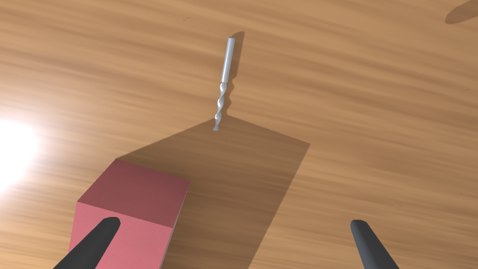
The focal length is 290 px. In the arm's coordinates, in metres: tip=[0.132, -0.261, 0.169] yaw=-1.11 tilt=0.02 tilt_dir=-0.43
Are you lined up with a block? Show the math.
Block: pixel (137, 211)
Where the gripper would land: (244, 134)
Gap right in the picture ≈ -0.052 m
Gap up in the picture ≈ -0.027 m
Picture right, in the arm's axes = (cos(yaw), sin(yaw)) = (cos(-1.11), sin(-1.11)) = (0.445, -0.896)
Picture up, in the arm's axes = (-sin(yaw), cos(yaw)) = (0.896, 0.445)
Move = gap right × picture right + gap up × picture up = -0.052 × (0.445, -0.896) + (-0.027) × (0.896, 0.445) = (-0.047, 0.035) m
New position = tip + move = (0.132, -0.261) + (-0.047, 0.035) = (0.085, -0.226) m
Length of the move = √((-0.047)² + 0.035²) = 0.059 m
Lined up (within 0.02 m)? 0.059 ≥ 0.02, so no
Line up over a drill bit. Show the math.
Drill bit: pixel (224, 79)
Where the gripper would land: (244, 134)
Gap right in the picture ≈ -0.010 m
Gap up in the picture ≈ 0.034 m
Picture right, in the arm's axes = (cos(yaw), sin(yaw)) = (cos(-1.11), sin(-1.11)) = (0.445, -0.896)
Picture up, in the arm's axes = (-sin(yaw), cos(yaw)) = (0.896, 0.445)
Move = gap right × picture right + gap up × picture up = -0.010 × (0.445, -0.896) + 0.034 × (0.896, 0.445) = (0.026, 0.024) m
New position = tip + move = (0.132, -0.261) + (0.026, 0.024) = (0.158, -0.237) m
Length of the move = √(0.026² + 0.024²) = 0.035 m
Lined up to begin with (within 0.02 m)? 0.035 ≥ 0.02, so no
